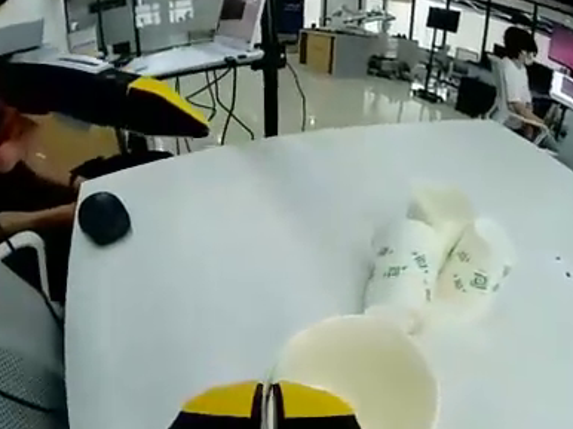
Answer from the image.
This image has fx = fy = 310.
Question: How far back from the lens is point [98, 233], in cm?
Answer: 32

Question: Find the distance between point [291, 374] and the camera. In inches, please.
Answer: 5

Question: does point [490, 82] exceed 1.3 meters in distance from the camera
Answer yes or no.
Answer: yes

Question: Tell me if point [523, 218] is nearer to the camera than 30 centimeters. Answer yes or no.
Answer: no

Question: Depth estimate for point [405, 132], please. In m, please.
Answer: 0.66

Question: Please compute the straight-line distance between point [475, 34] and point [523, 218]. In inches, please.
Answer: 203

